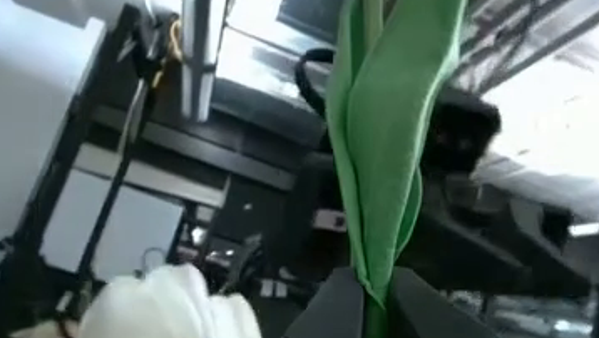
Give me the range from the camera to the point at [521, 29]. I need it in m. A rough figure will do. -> 2.95
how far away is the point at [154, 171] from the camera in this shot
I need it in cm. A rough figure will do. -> 452
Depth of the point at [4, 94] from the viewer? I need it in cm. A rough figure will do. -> 368
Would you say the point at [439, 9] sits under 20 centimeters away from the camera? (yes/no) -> yes
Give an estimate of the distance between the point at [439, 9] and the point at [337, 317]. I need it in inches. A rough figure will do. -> 2
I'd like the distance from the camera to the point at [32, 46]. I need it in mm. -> 3725
